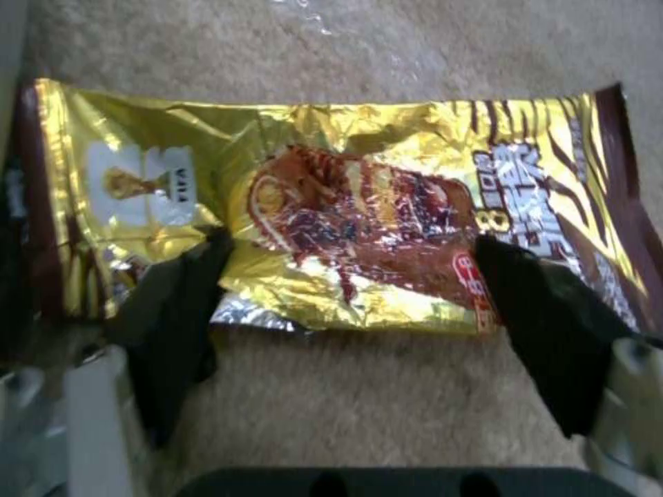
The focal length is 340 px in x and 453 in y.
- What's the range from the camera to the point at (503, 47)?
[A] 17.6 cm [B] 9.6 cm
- [A] 17.6 cm
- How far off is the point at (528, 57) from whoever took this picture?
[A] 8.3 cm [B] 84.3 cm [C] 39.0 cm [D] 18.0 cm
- [D] 18.0 cm
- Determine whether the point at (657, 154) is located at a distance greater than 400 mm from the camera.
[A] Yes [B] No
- [B] No
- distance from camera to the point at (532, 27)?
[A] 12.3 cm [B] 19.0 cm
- [B] 19.0 cm
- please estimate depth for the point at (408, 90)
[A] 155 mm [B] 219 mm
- [A] 155 mm
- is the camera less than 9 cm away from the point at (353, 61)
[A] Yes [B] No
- [B] No
